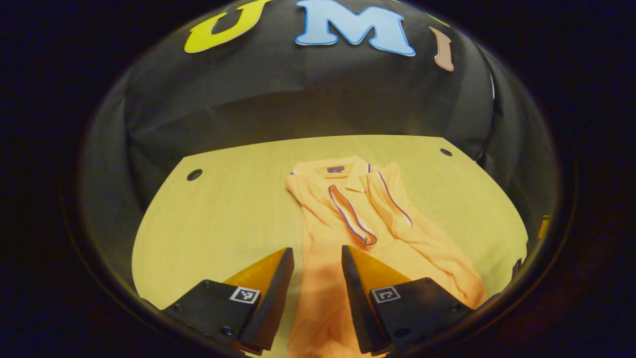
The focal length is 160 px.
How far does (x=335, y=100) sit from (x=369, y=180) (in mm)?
286

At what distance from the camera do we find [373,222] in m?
0.229

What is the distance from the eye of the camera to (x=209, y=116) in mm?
379

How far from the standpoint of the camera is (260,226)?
226 mm

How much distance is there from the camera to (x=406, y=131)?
0.474 m

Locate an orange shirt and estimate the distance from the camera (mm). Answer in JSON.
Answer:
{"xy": [357, 218], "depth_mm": 219}

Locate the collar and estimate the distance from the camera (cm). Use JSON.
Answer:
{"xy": [348, 171], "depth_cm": 32.8}

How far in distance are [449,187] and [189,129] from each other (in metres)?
0.804

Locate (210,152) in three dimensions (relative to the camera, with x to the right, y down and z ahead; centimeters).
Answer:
(-38.6, -12.0, 46.0)

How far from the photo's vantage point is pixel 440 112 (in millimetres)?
396

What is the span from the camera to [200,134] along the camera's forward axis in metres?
0.417

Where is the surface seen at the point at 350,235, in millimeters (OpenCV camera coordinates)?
(44, 85, 212)

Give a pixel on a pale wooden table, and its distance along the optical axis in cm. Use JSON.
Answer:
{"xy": [223, 213], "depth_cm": 24.6}

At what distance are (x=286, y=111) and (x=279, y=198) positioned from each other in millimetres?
300

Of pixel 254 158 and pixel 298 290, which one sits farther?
pixel 254 158

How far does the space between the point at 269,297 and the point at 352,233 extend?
17.0 cm

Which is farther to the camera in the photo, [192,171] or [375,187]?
[192,171]

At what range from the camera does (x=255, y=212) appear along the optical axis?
0.819 feet

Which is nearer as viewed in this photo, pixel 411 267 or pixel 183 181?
pixel 411 267

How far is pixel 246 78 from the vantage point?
315mm
